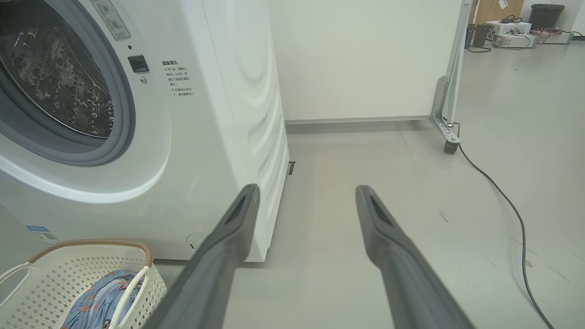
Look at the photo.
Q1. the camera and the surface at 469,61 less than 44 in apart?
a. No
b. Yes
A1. a. No

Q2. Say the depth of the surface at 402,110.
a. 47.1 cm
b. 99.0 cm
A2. b. 99.0 cm

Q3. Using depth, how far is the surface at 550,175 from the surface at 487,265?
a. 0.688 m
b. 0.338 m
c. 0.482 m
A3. c. 0.482 m

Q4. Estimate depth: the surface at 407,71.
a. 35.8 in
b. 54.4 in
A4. a. 35.8 in

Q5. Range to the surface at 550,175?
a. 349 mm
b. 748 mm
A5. b. 748 mm

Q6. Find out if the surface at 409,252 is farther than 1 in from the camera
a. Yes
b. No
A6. a. Yes

